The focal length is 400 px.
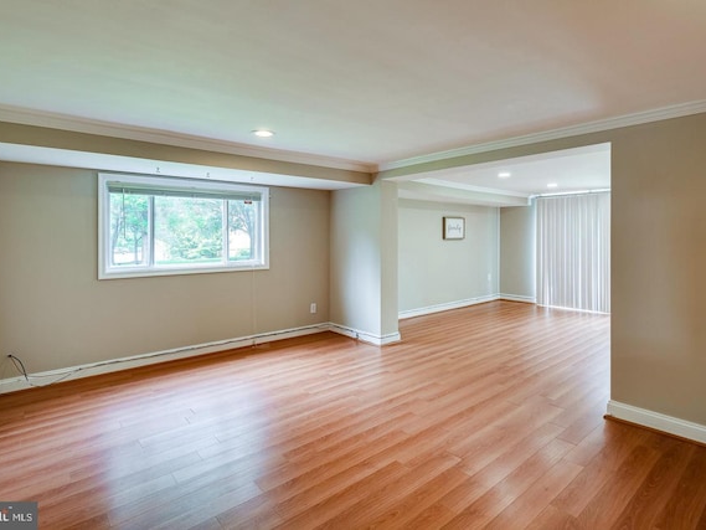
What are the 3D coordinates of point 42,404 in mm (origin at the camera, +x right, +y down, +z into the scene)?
(-2580, 1155, 3307)

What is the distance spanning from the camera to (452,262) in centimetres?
778

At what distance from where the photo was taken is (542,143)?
3.47 metres

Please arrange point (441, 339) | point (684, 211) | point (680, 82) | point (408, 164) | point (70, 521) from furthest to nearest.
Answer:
point (441, 339) > point (408, 164) > point (684, 211) > point (680, 82) > point (70, 521)

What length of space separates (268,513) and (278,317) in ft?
11.4

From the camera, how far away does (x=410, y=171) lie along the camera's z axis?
462 cm

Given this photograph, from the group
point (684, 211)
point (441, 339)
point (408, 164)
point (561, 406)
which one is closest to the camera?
point (684, 211)

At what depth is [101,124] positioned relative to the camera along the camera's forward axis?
3.10 meters

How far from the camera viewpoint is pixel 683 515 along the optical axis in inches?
78.9

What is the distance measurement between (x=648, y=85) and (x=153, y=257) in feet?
14.7

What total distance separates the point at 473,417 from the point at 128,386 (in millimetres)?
3066

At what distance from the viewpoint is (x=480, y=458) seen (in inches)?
98.7

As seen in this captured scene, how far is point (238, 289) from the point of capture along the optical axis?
499 centimetres

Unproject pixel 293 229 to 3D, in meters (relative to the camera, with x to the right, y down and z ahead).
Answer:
(-0.81, -0.49, 5.42)

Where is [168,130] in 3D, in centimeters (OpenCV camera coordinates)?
(-156, -113, 336)

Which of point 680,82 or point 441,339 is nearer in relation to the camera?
point 680,82

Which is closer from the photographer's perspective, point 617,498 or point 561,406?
point 617,498

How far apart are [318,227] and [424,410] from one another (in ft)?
10.4

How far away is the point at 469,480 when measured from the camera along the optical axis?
7.45 ft

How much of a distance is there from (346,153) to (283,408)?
8.56 feet

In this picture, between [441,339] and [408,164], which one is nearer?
[408,164]

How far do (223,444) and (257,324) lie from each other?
8.46ft

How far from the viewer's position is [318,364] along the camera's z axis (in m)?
4.37
